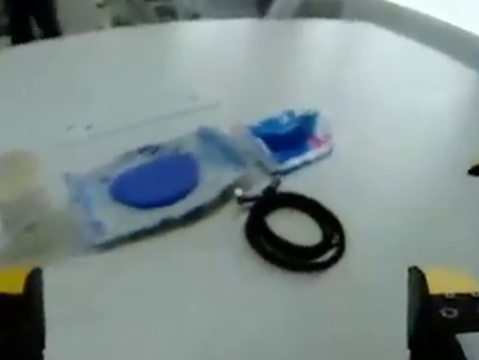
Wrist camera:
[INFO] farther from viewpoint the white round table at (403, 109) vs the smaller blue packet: white round table
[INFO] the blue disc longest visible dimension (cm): 10.6
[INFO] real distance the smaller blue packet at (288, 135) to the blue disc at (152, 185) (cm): 20.1
